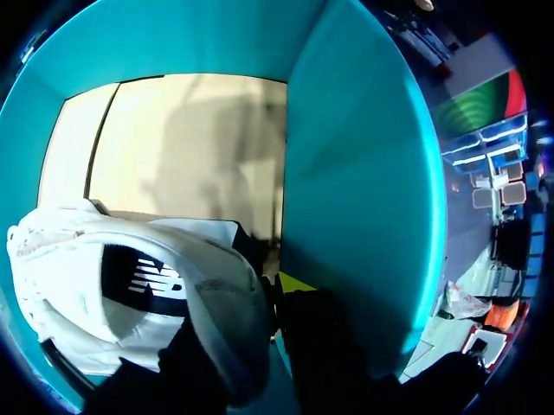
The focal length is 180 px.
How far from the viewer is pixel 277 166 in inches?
6.51

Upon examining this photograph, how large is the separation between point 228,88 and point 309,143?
11.6 centimetres

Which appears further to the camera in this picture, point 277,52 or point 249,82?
point 249,82

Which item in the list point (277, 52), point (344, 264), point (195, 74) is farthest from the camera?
point (195, 74)

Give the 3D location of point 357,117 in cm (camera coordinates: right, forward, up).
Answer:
(3.9, 6.9, 4.1)

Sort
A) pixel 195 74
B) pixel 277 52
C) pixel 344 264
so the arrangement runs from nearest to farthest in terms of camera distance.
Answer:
pixel 344 264
pixel 277 52
pixel 195 74

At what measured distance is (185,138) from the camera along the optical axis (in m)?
0.149

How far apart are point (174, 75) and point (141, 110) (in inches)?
2.14

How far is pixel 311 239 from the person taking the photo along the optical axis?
0.352 ft

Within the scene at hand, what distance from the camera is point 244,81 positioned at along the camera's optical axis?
0.163 m

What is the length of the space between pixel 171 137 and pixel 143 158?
0.035m

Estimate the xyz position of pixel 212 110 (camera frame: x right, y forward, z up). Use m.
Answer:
(-0.057, 0.155, 0.095)

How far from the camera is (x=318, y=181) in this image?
102mm

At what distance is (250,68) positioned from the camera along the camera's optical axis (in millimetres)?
151

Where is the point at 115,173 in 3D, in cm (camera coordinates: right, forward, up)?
(-15.5, 13.2, 3.4)

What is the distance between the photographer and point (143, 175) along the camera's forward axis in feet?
0.456

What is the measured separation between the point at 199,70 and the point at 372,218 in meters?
0.209

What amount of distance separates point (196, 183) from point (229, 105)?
8.5 cm

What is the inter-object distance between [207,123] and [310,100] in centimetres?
9.7

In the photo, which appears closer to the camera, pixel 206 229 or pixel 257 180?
pixel 206 229

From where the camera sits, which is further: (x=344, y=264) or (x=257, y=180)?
(x=257, y=180)

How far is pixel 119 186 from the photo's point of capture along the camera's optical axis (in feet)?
0.435

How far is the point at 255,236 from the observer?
0.518 ft
